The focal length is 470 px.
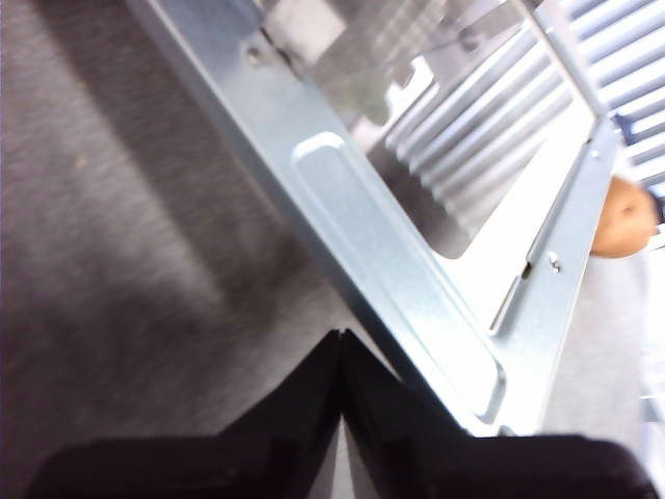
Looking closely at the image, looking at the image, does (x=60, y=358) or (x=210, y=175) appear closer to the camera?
(x=60, y=358)

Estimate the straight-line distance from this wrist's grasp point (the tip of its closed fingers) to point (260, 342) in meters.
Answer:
0.034

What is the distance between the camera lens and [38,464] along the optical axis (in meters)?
0.097

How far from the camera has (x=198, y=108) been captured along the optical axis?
155 mm

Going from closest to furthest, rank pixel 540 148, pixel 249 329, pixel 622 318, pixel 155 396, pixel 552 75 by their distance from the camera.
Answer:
pixel 155 396, pixel 249 329, pixel 540 148, pixel 552 75, pixel 622 318

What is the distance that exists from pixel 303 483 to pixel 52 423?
6.1cm

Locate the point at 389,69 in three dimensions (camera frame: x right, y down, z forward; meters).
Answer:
(0.023, -0.085, 0.221)

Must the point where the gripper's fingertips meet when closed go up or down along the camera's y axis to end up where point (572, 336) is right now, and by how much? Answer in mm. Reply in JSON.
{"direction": "down", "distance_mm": 32}

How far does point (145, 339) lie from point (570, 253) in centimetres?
13.9

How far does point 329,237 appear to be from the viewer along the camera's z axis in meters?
0.093

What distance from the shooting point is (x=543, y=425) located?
0.265 m

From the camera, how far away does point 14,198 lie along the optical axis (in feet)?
0.357

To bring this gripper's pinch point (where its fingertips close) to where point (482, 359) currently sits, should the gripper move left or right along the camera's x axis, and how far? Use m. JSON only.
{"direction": "right", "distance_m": 0.031}

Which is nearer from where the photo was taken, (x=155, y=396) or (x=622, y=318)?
(x=155, y=396)

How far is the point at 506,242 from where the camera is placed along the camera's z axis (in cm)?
15.0

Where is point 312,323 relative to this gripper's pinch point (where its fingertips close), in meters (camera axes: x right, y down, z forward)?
(-0.011, -0.004, 0.040)

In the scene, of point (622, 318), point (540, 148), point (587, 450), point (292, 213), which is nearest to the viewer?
point (587, 450)

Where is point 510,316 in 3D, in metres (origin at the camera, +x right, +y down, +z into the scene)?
(0.045, 0.018, 0.125)

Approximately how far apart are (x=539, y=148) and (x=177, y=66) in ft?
0.667

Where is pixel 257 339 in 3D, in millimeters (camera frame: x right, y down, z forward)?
(-26, 28, 145)

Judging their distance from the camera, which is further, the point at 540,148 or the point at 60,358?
the point at 540,148

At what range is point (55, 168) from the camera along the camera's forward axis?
0.117m

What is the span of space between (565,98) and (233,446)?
0.936 ft

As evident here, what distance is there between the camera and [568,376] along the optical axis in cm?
31.1

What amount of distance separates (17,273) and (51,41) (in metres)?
0.065

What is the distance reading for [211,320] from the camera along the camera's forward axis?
13.6 cm

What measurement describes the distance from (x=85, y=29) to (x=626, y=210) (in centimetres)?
35.4
